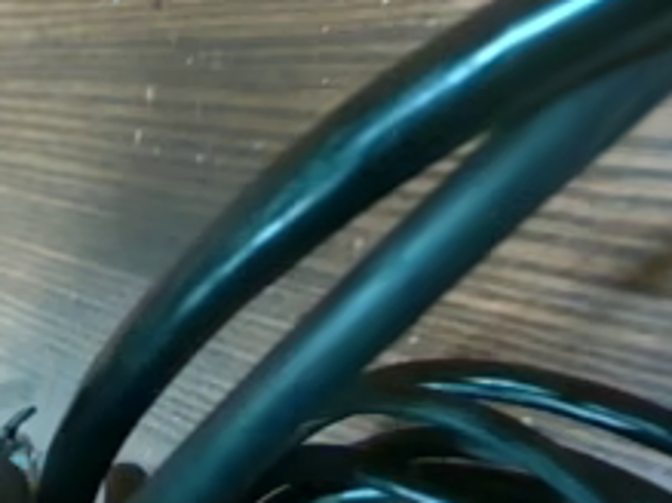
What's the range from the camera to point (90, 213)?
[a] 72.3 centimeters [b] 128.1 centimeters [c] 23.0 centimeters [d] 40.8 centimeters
c
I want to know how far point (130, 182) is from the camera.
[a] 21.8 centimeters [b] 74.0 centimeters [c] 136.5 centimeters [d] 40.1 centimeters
a
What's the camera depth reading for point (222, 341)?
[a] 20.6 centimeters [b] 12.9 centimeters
a
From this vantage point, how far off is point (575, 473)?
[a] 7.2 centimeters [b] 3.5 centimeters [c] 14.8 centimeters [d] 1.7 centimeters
c
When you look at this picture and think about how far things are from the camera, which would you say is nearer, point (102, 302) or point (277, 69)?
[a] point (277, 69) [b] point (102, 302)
a
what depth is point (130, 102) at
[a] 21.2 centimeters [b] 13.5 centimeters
a
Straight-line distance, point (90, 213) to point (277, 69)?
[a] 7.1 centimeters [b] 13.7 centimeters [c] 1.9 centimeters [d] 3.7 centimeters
a
